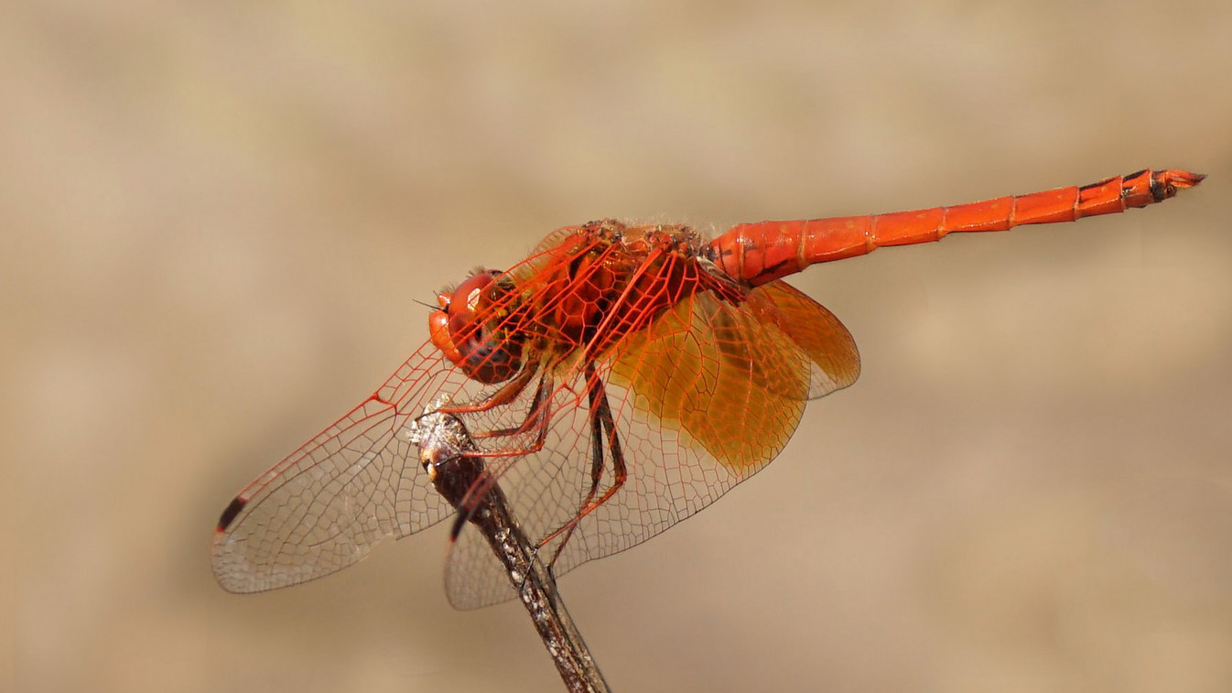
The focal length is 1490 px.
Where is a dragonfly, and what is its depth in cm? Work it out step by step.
Pixel: (599, 390)
Edge pixels: (219, 557), (1201, 176)
Size in the image = √((1201 − 219)² + (557 − 176)²) = 1053 px
True size ≈ 4.5 cm
Depth = focal length × true size ÷ size in the image = 1490 × 4.5 ÷ 1053 = 6.4 cm
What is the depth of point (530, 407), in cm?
6.4
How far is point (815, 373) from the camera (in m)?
0.065
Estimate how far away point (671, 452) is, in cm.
6.5
